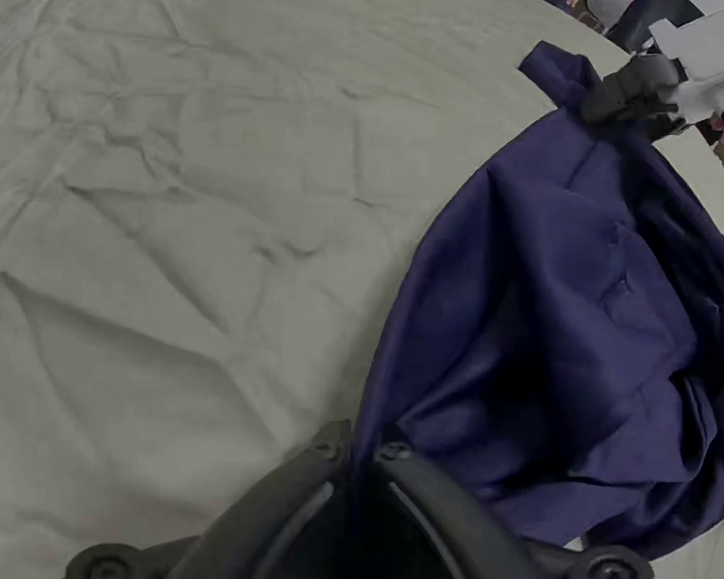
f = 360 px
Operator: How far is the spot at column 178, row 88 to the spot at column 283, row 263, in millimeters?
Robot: Around 124 mm.
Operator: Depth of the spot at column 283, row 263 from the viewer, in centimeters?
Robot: Around 13 cm.
